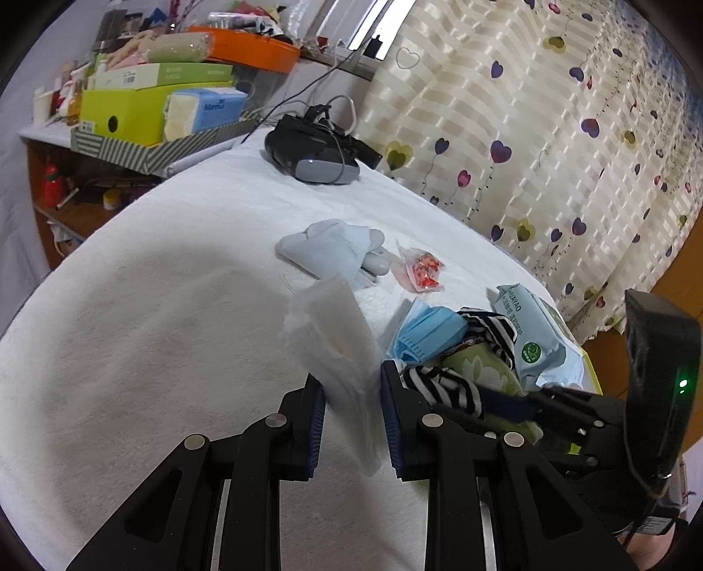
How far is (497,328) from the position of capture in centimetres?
20.5

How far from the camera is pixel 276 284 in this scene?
20.1 centimetres

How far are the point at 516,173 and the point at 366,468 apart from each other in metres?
0.76

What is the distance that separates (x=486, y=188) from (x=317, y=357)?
0.77 meters

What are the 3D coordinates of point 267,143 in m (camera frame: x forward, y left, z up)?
(0.324, 0.117, 0.217)

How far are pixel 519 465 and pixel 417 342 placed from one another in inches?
5.15

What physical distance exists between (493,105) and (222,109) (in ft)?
2.03

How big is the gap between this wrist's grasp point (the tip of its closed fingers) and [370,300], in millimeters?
112

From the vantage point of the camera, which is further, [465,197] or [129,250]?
[465,197]

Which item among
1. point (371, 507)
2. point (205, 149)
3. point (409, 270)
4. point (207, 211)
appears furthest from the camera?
point (205, 149)

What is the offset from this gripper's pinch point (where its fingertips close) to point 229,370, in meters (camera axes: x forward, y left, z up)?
(0.010, 0.070, -0.007)

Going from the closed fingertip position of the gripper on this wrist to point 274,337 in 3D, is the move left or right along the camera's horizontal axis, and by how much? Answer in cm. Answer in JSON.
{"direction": "left", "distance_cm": 5.0}

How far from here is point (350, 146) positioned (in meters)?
0.37

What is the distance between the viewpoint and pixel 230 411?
4.96 inches

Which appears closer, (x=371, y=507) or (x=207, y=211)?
(x=371, y=507)

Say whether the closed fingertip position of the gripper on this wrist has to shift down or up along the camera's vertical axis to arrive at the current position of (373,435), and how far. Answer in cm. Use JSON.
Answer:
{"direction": "down", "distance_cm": 3.0}

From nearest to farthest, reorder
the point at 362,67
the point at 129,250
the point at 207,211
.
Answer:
1. the point at 129,250
2. the point at 207,211
3. the point at 362,67

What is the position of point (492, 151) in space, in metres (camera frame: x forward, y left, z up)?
(0.595, -0.391, 0.407)

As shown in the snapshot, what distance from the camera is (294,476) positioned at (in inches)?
2.59

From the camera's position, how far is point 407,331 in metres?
0.19

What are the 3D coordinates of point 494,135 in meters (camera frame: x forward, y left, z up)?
(0.557, -0.389, 0.439)

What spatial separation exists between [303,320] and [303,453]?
0.05 m

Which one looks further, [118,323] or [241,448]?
[118,323]

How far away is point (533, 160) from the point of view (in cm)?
52.4

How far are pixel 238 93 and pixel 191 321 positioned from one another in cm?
40.9

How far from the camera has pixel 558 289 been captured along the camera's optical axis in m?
0.82

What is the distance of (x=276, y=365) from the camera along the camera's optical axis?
158mm
